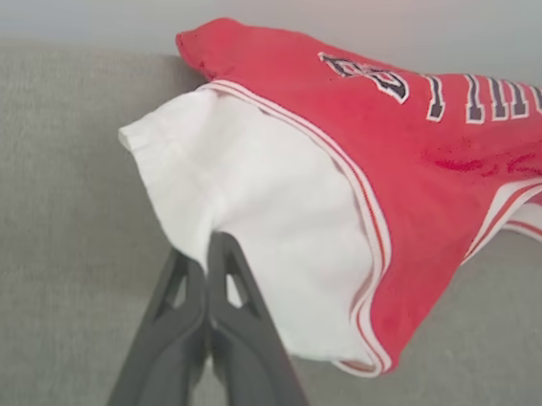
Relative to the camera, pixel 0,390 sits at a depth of 17.5cm.
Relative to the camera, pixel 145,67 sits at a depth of 30.6cm.
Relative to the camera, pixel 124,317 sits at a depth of 20.8cm.
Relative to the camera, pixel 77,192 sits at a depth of 23.2cm.
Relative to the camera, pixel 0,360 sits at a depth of 18.0cm.
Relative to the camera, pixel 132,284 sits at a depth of 21.7cm.
